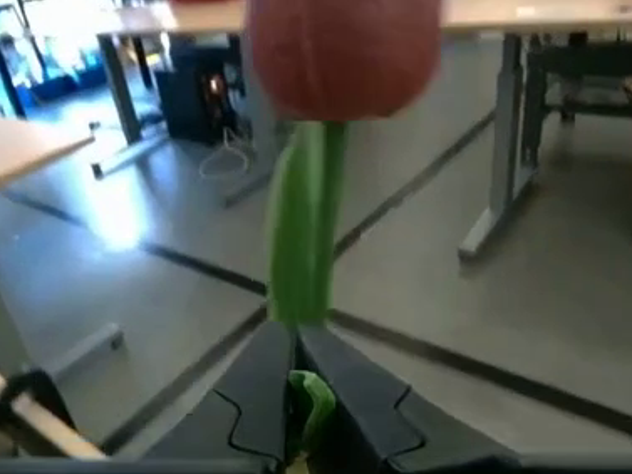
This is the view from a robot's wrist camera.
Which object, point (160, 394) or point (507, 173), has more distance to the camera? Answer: point (507, 173)
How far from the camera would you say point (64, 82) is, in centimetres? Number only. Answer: 449
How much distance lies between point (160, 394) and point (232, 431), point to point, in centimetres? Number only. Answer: 177
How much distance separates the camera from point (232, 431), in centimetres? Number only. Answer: 6
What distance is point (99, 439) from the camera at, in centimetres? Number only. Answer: 155
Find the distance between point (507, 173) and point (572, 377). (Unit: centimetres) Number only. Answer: 88
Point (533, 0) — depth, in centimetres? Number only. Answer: 186
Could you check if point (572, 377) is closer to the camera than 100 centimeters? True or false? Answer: False.
